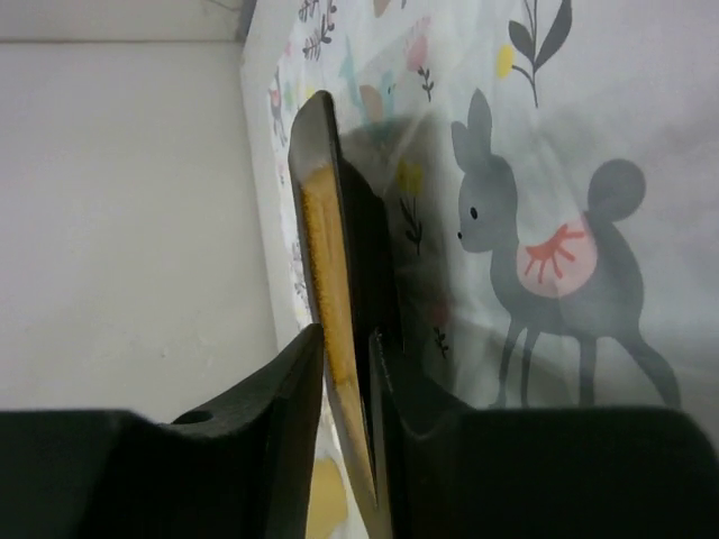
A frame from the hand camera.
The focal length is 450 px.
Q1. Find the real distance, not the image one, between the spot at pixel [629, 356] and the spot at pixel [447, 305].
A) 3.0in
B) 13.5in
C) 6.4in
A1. A)

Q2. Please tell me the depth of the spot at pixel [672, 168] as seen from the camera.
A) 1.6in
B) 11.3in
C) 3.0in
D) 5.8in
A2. C)

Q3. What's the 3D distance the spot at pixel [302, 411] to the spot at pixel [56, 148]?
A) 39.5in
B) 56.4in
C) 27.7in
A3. C)

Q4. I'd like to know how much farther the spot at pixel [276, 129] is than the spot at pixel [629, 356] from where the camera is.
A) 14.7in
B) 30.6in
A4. A)

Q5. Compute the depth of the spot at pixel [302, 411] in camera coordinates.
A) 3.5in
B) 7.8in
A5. A)

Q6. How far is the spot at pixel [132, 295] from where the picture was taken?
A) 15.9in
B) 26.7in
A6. B)

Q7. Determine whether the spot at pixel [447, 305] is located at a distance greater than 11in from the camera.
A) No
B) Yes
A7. A)

